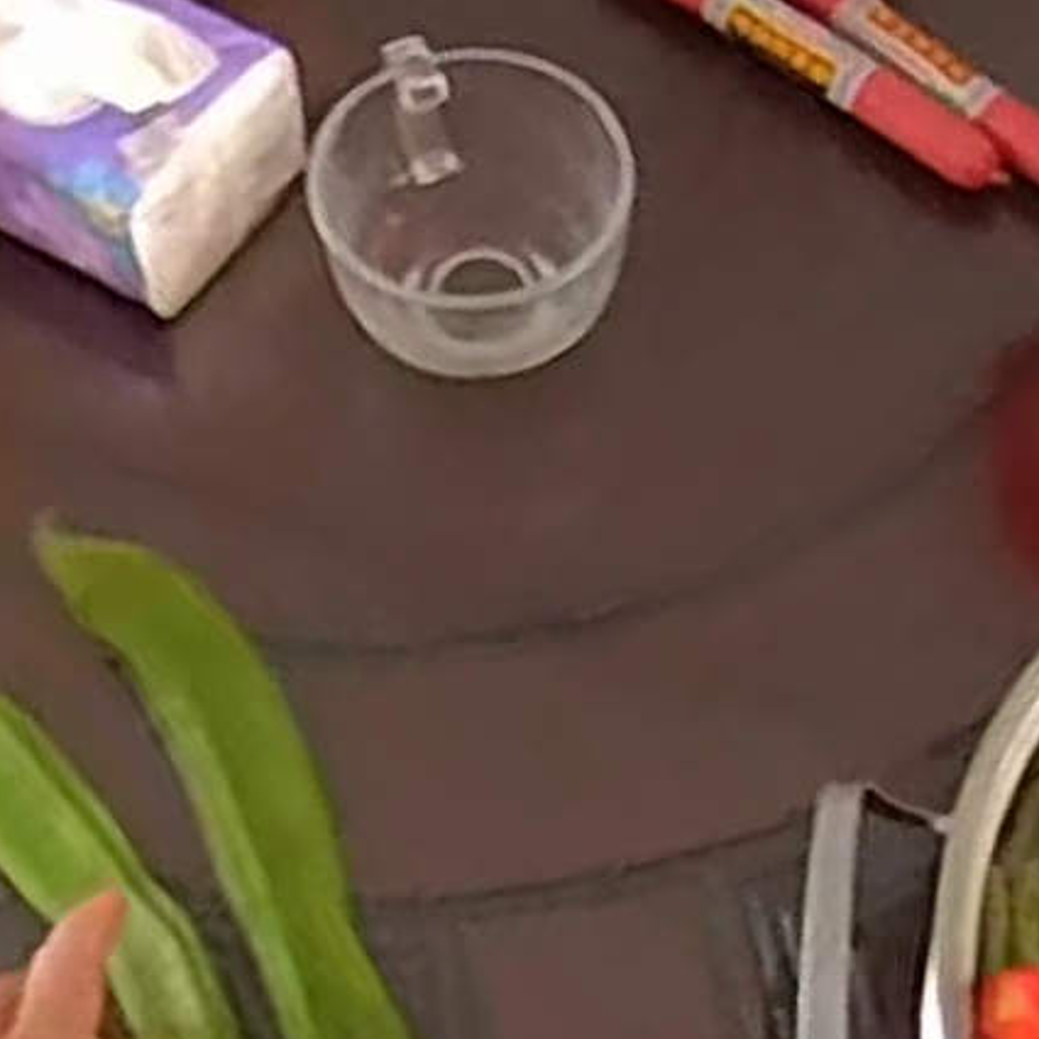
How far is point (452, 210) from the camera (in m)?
0.638
